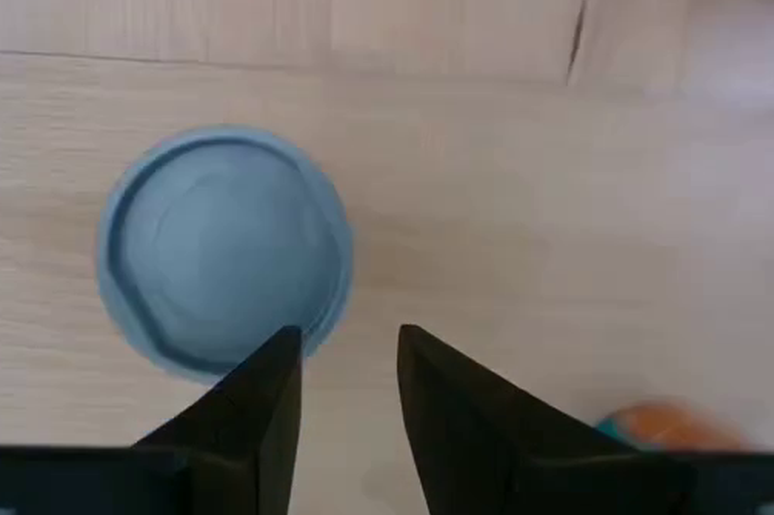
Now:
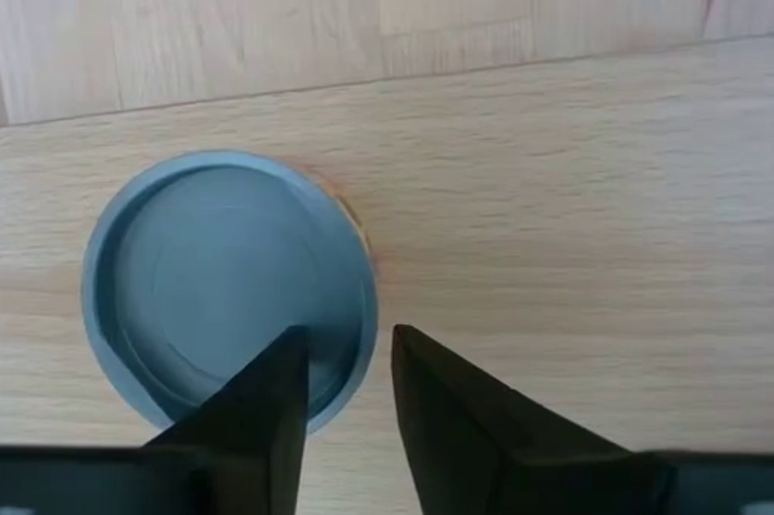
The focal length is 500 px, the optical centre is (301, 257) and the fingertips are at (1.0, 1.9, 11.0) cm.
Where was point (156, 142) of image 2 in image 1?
[131, 90]
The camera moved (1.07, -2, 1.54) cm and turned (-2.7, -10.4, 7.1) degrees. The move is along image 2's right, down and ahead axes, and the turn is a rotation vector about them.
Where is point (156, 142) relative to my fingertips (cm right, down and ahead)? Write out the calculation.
Match in image 1: (131, 90)
Lens distortion: small
Without the rotation = (131, 90) rotated by (2.7, 10.4, -7.1) degrees = (206, 88)
Shift in y = 88 - 142 = -54 px
Pixels from centre = 88 - 257 = -169 px
Depth = (focal length * move down - pixels from centre * move ahead) / shift = (500 * (-2) - (-169) * 1.54) / (-54) = (-1000 - (-260.26)) / (-54) = -739.74 / (-54) = 13.7 cm
Right of the camera = (x - centre x) * depth / focal length = (156 - 301) * 13.7 / 500 = -4.0 cm
Down from the camera = (y - centre y) * depth / focal length = (142 - 257) * 13.7 / 500 = -3.2 cm
Offset = (right, down, depth) - fingertips = (-4.0, -3.2, 13.7) - (1.0, 1.9, 11.0) = (-5.0, -5.1, 2.7) cm
If I closed now, would that point be between the fingertips? no
